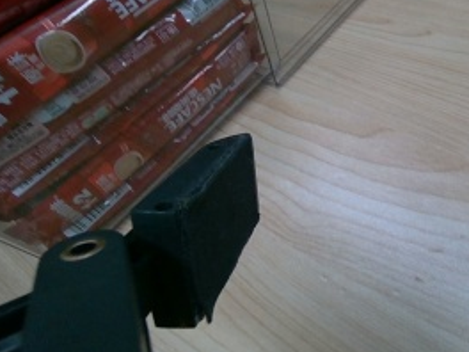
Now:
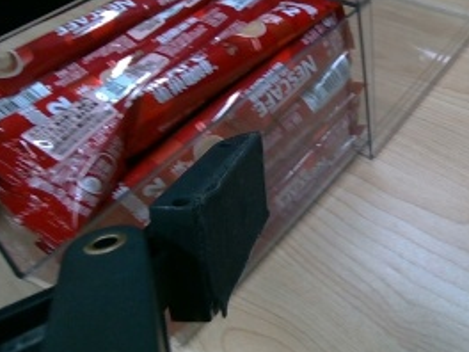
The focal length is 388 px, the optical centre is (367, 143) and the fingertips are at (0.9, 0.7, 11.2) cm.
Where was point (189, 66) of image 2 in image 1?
out of view
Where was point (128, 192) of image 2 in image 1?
out of view
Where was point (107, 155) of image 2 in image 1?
out of view
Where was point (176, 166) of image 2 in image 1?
[14, 57]
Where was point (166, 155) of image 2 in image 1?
[1, 46]
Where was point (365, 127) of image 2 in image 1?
[265, 54]
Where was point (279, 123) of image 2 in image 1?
[152, 32]
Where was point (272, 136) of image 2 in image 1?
[144, 44]
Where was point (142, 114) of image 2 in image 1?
out of view
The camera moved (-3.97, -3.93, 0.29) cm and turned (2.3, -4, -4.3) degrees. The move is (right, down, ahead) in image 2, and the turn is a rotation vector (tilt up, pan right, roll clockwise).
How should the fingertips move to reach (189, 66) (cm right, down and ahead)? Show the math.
Match in image 1: out of view, so can't triangulate
Depth by eye ~ 13.9 cm
Right of the camera = (x - centre x) * depth / focal length = (189 - 367) * 13.9 / 388 = -6.4 cm
Down from the camera = (y - centre y) * depth / focal length = (66 - 143) * 13.9 / 388 = -2.8 cm
Offset = (right, down, depth) - fingertips = (-6.4, -2.8, 13.9) - (0.9, 0.7, 11.2) = (-7.3, -3.5, 2.7) cm
Between the fingers? no
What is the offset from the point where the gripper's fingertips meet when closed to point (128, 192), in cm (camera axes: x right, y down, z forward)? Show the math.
Match in image 1: out of view, so can't triangulate
Depth by eye ~ 12.3 cm
Right of the camera = (x - centre x) * depth / focal length = (128 - 367) * 12.3 / 388 = -7.6 cm
Down from the camera = (y - centre y) * depth / focal length = (192 - 143) * 12.3 / 388 = 1.6 cm
Offset = (right, down, depth) - fingertips = (-7.6, 1.6, 12.3) - (0.9, 0.7, 11.2) = (-8.5, 0.9, 1.1) cm
Between the fingers? no
